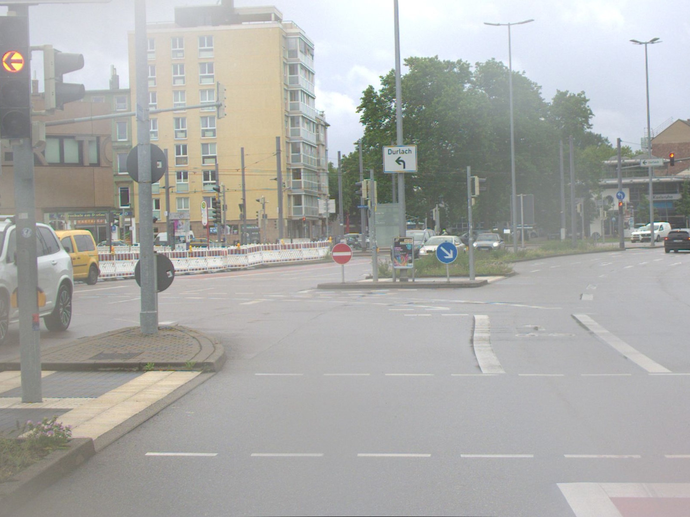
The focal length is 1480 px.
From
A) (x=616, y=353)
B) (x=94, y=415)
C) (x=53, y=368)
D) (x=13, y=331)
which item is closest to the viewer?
(x=94, y=415)

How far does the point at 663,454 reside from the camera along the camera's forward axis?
33.7ft

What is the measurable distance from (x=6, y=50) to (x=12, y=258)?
9.13 m

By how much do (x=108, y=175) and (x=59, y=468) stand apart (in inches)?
2280

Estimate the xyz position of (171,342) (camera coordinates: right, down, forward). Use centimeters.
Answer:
(-223, 108, 1906)

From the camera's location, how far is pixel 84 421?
472 inches

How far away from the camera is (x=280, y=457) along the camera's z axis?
33.5 feet

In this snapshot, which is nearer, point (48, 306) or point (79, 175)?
point (48, 306)

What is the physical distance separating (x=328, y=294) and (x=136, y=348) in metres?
17.8

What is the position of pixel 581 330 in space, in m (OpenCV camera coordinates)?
(3.67, 1.10, 22.82)

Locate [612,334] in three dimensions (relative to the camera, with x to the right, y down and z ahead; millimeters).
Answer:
(3981, 1130, 21954)

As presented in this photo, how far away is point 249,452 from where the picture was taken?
10.4 meters

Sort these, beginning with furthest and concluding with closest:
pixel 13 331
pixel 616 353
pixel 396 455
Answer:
pixel 13 331 > pixel 616 353 > pixel 396 455

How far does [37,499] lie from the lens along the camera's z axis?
328 inches

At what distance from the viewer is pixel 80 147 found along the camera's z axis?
65.4 meters

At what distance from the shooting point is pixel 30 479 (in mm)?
8572

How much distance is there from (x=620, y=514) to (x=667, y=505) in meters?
0.43

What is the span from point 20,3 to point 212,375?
186 inches

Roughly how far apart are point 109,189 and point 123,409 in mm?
54026

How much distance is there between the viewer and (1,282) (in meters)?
20.9

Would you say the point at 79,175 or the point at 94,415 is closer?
the point at 94,415

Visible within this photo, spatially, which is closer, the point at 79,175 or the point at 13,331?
the point at 13,331

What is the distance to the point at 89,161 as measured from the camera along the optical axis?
65.6 m
